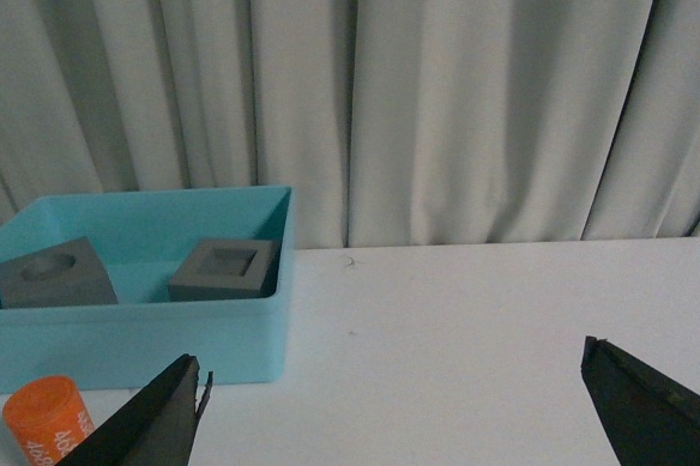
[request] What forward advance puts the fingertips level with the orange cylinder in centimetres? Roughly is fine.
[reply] 14cm forward.
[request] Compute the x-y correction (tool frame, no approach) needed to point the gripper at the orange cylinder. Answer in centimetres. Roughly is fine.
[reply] Move the gripper 20cm to the left and 19cm down.
